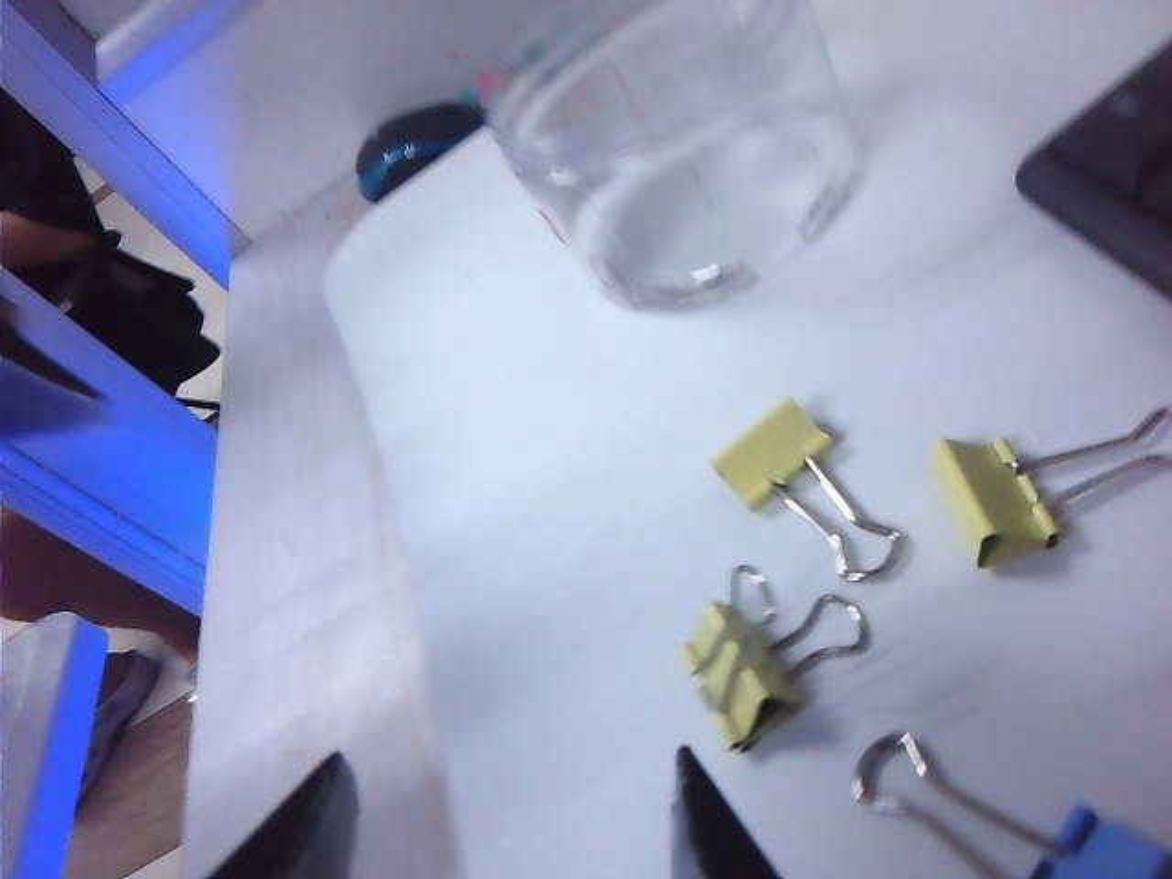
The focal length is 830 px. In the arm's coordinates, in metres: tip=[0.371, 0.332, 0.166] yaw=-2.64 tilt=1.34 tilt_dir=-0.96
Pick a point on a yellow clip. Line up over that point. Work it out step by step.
Yellow clip: at (751, 694)
Going straight down, the gripper lands: below the image
Error right in the image ≈ 0.009 m
Error up in the image ≈ 0.039 m
Image right, in the arm's axes = (cos(yaw), sin(yaw)) = (cos(-2.64), sin(-2.64)) = (-0.877, -0.481)
Image up, in the arm's axes = (-sin(yaw), cos(yaw)) = (0.481, -0.877)
Move = error right * image right + error up * image up = 0.009 * (-0.877, -0.481) + 0.039 * (0.481, -0.877) = (0.011, -0.039) m
Target = tip + move = (0.371, 0.332) + (0.011, -0.039) = (0.382, 0.293) m
Length of the move = sqrt(0.011^2 + (-0.039)^2) = 0.041 m
Already lined up (within 0.02 m)? 0.041 >= 0.02, so no
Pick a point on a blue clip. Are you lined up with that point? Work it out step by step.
Blue clip: at (1101, 850)
Going straight down, the gripper lands: below the image
Error right in the image ≈ 0.059 m
Error up in the image ≈ 0.004 m
Image right, in the arm's axes = (cos(yaw), sin(yaw)) = (cos(-2.64), sin(-2.64)) = (-0.877, -0.481)
Image up, in the arm's axes = (-sin(yaw), cos(yaw)) = (0.481, -0.877)
Move = error right * image right + error up * image up = 0.059 * (-0.877, -0.481) + 0.004 * (0.481, -0.877) = (-0.050, -0.032) m
Target = tip + move = (0.371, 0.332) + (-0.050, -0.032) = (0.321, 0.300) m
Length of the move = sqrt((-0.050)^2 + (-0.032)^2) = 0.059 m
Lined up (within 0.02 m)? 0.059 >= 0.02, so no
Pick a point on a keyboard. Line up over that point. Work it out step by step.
Keyboard: at (1101, 174)
Going straight down, the gripper lands: below the image
Error right in the image ≈ 0.108 m
Error up in the image ≈ 0.136 m
Image right, in the arm's axes = (cos(yaw), sin(yaw)) = (cos(-2.64), sin(-2.64)) = (-0.877, -0.481)
Image up, in the arm's axes = (-sin(yaw), cos(yaw)) = (0.481, -0.877)
Move = error right * image right + error up * image up = 0.108 * (-0.877, -0.481) + 0.136 * (0.481, -0.877) = (-0.029, -0.171) m
Target = tip + move = (0.371, 0.332) + (-0.029, -0.171) = (0.342, 0.161) m
Length of the move = sqrt((-0.029)^2 + (-0.171)^2) = 0.173 m
Already lined up (within 0.02 m)? 0.173 >= 0.02, so no
